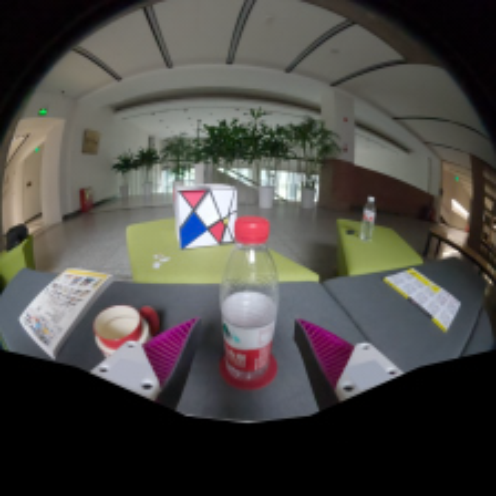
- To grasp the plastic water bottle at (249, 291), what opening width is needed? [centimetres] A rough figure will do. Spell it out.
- six centimetres
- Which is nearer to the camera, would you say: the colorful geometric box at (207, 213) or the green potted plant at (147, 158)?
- the colorful geometric box
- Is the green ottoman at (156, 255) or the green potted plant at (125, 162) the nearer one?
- the green ottoman
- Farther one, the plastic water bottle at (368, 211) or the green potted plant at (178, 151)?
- the green potted plant
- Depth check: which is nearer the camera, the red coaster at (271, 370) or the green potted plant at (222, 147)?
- the red coaster
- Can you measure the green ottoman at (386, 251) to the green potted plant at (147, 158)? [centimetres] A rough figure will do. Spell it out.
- six hundred five centimetres
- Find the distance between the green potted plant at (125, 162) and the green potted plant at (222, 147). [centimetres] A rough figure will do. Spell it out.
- three hundred ninety-three centimetres
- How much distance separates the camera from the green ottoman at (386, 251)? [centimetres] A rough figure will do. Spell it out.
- seventy-six centimetres
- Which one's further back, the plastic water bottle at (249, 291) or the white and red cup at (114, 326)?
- the white and red cup
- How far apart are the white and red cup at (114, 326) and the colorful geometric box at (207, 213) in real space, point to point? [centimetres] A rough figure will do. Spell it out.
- fifty centimetres
